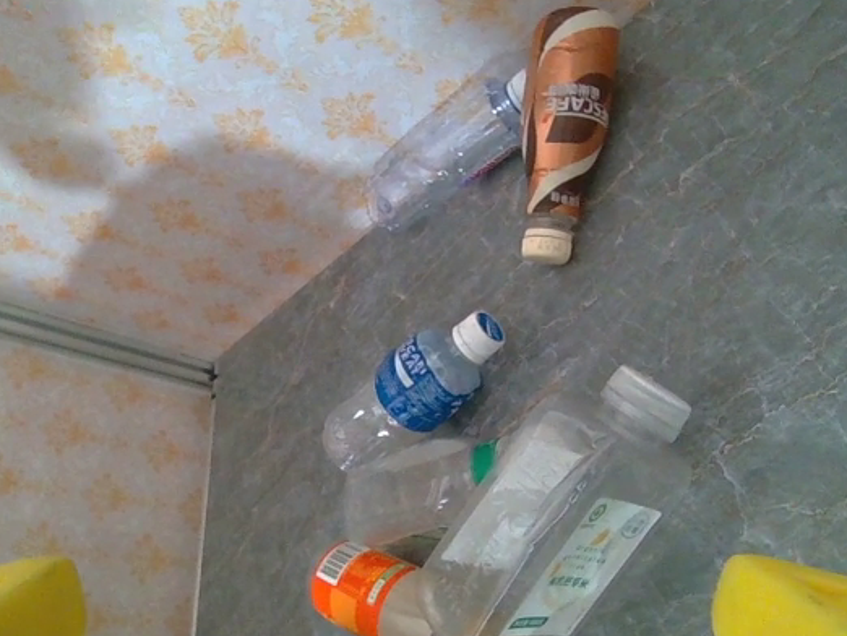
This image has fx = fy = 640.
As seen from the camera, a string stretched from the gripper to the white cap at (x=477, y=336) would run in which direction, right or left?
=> right
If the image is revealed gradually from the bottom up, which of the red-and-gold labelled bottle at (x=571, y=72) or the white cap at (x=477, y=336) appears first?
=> the white cap
